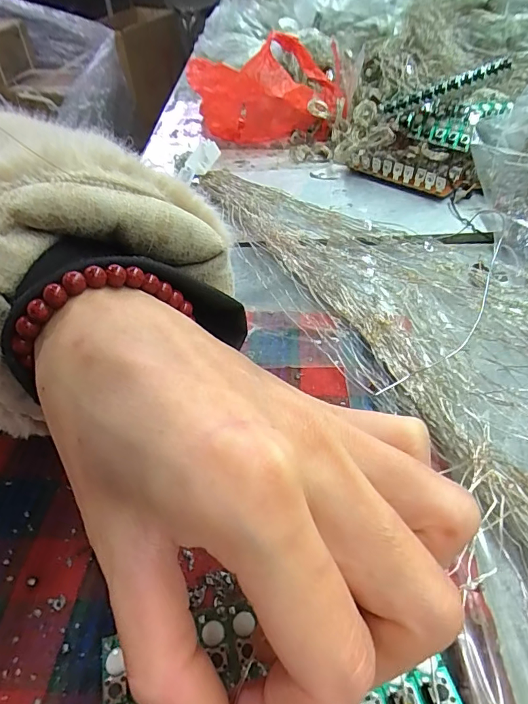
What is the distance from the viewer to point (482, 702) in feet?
0.41

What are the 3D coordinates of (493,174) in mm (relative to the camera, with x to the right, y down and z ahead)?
(167, -129, 325)

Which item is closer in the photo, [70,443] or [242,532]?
[242,532]

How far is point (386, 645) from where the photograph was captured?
89 mm

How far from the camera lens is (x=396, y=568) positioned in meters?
0.09

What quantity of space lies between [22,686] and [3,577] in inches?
1.46

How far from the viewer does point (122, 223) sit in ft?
0.49

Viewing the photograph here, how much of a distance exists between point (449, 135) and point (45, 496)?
362 mm

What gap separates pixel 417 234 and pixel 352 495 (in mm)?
257

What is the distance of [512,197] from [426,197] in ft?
0.21

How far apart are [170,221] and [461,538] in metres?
0.14

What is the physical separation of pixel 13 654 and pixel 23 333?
4.18 inches

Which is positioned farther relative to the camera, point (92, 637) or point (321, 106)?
point (321, 106)

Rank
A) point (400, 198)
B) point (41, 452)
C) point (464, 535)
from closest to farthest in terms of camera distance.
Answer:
point (464, 535) < point (41, 452) < point (400, 198)

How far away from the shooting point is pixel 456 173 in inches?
13.58

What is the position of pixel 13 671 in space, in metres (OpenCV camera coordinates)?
(-0.079, 0.101, 0.134)

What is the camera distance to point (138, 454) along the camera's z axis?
0.281ft

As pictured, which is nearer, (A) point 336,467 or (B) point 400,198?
(A) point 336,467

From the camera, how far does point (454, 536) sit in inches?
3.78

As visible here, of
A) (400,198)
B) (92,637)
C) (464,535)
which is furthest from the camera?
(400,198)

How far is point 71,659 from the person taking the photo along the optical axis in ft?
0.45

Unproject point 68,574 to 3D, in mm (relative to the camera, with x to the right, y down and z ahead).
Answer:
(-71, 81, 155)

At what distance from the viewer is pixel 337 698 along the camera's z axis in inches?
3.05
